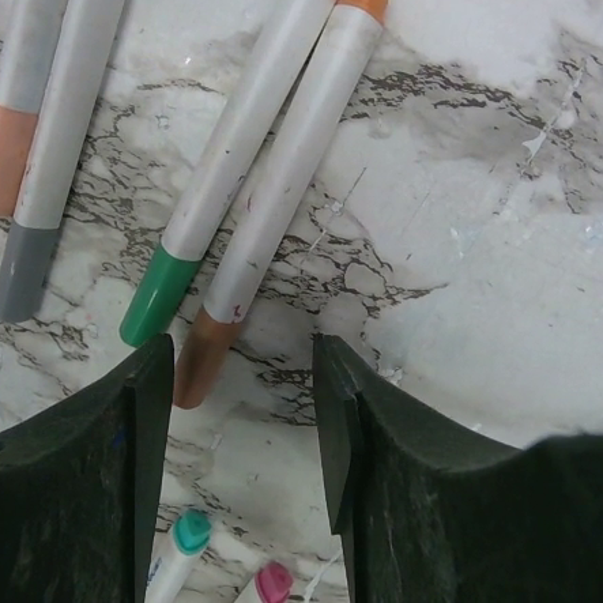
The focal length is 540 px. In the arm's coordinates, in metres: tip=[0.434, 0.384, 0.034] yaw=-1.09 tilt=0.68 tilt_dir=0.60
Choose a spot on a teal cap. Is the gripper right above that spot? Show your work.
Teal cap: at (191, 531)
Where the gripper would land: (248, 332)
Gap right in the picture ≈ -0.019 m
Gap up in the picture ≈ -0.067 m
Picture right, in the arm's axes = (cos(yaw), sin(yaw)) = (cos(-1.09), sin(-1.09)) = (0.462, -0.887)
Picture up, in the arm's axes = (-sin(yaw), cos(yaw)) = (0.887, 0.462)
Move = gap right × picture right + gap up × picture up = -0.019 × (0.462, -0.887) + (-0.067) × (0.887, 0.462) = (-0.068, -0.014) m
Goal = tip + move = (0.434, 0.384) + (-0.068, -0.014) = (0.366, 0.370) m
Length of the move = √((-0.068)² + (-0.014)²) = 0.069 m
Lined up (within 0.02 m)? 0.069 ≥ 0.02, so no
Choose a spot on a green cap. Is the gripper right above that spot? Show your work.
Green cap: at (170, 275)
Where the gripper would land: (248, 332)
Gap right in the picture ≈ -0.019 m
Gap up in the picture ≈ 0.019 m
Picture right, in the arm's axes = (cos(yaw), sin(yaw)) = (cos(-1.09), sin(-1.09)) = (0.462, -0.887)
Picture up, in the arm's axes = (-sin(yaw), cos(yaw)) = (0.887, 0.462)
Move = gap right × picture right + gap up × picture up = -0.019 × (0.462, -0.887) + 0.019 × (0.887, 0.462) = (0.008, 0.026) m
Goal = tip + move = (0.434, 0.384) + (0.008, 0.026) = (0.442, 0.410) m
Length of the move = √(0.008² + 0.026²) = 0.027 m
Lined up (within 0.02 m)? 0.027 ≥ 0.02, so no
